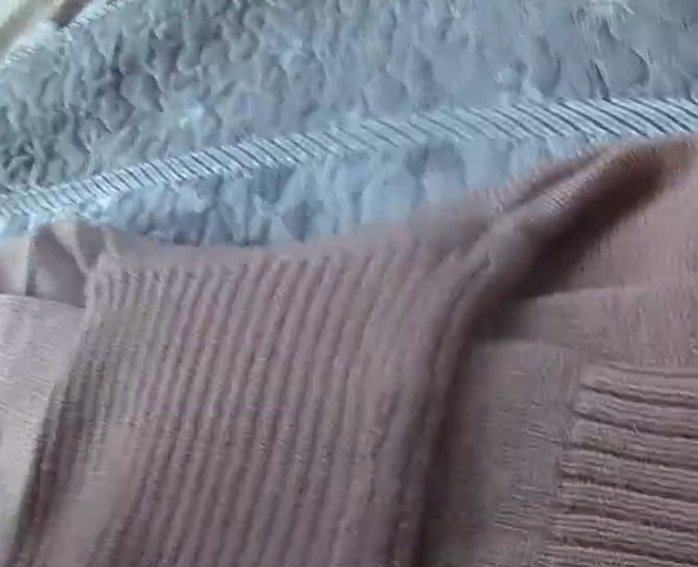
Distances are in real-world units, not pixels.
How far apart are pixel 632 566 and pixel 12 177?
414 mm

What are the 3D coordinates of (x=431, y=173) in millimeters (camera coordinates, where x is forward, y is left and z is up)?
(250, -32, 44)

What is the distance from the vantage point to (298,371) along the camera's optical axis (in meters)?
0.198

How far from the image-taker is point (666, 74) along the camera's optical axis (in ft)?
0.701

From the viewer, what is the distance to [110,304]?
258 mm

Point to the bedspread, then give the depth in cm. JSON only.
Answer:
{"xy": [521, 59], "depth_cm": 25.3}

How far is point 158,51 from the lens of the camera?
1.224ft

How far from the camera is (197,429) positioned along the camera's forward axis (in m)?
0.207

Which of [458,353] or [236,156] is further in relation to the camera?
[236,156]

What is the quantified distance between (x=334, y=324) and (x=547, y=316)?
0.065m

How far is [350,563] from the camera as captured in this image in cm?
15.8

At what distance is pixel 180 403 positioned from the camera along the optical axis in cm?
21.5

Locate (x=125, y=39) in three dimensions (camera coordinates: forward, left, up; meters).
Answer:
(0.381, 0.138, 0.164)

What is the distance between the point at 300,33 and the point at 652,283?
242 millimetres

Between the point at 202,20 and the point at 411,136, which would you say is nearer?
the point at 411,136

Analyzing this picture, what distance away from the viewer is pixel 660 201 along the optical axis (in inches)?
7.25

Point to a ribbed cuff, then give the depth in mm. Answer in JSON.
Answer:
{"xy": [690, 553], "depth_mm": 133}

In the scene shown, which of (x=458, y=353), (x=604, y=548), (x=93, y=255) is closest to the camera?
(x=604, y=548)

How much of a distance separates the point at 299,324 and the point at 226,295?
0.037m
